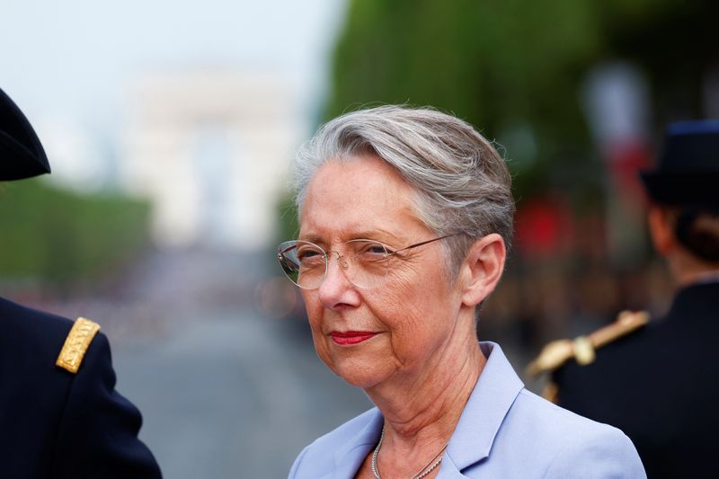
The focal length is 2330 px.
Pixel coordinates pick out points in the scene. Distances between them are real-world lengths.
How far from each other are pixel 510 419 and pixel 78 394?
0.96 m

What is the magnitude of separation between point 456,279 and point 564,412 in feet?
1.35

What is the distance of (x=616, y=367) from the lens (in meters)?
6.05

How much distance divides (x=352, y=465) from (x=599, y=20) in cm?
2585

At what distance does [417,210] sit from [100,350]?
920 millimetres

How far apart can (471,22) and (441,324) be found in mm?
31863

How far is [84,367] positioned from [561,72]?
27.8m

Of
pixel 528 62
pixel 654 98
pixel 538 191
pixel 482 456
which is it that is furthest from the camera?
pixel 538 191

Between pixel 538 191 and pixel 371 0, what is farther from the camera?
pixel 538 191

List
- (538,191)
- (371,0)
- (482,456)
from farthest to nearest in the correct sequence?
(538,191) > (371,0) > (482,456)

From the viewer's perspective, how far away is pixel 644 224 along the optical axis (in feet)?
163

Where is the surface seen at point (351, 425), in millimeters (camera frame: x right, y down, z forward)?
(-17, 405, 5059)

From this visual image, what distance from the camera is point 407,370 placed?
4469 mm

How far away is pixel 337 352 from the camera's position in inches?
175

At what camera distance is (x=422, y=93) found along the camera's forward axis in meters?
40.5

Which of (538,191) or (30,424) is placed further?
(538,191)

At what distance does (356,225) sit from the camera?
4363 millimetres

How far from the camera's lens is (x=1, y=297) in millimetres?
4949

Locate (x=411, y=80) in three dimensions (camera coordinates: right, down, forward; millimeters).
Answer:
(944, -2905, 42469)

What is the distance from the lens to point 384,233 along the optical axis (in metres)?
4.34

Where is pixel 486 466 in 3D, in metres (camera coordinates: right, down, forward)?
(0.23, 0.41, 4.21)

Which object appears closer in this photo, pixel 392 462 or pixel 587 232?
pixel 392 462

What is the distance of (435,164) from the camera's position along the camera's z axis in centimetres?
433
